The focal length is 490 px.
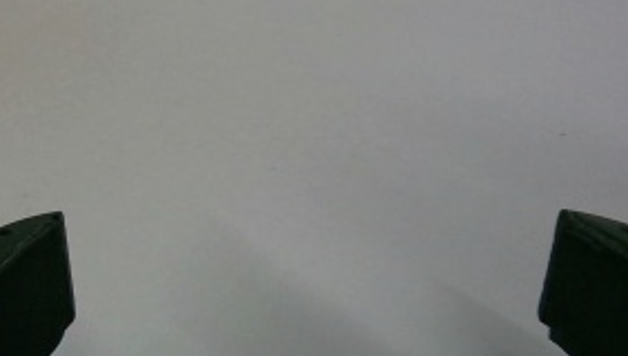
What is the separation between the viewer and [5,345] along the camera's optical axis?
0.065 meters

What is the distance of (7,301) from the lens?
2.58 inches

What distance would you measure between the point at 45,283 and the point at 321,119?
10.6 cm

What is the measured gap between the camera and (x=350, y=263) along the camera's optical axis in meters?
0.130

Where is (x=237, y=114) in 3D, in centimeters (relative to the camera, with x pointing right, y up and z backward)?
(-2.7, 2.2, -16.8)

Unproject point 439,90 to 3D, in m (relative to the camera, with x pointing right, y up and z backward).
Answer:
(0.041, 0.029, -0.166)

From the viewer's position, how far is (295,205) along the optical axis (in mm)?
142

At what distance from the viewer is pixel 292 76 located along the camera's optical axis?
6.98 inches

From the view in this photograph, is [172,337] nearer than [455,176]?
Yes

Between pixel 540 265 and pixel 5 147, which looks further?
pixel 5 147

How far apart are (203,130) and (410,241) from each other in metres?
0.079

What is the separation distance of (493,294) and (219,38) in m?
0.140

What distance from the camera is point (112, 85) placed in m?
0.185

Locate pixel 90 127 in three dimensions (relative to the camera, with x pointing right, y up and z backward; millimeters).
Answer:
(-83, 19, -171)

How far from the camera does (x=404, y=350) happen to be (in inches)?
4.50

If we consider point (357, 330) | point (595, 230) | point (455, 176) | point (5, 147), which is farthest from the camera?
point (5, 147)

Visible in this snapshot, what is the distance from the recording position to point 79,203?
0.149 m

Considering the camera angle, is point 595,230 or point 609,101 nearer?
point 595,230

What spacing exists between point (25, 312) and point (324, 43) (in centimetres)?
14.6

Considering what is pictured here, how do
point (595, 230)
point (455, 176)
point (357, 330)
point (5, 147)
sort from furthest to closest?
point (5, 147) → point (455, 176) → point (357, 330) → point (595, 230)

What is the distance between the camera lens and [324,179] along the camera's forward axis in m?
0.148

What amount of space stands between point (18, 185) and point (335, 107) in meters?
0.112

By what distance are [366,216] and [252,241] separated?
0.107 feet
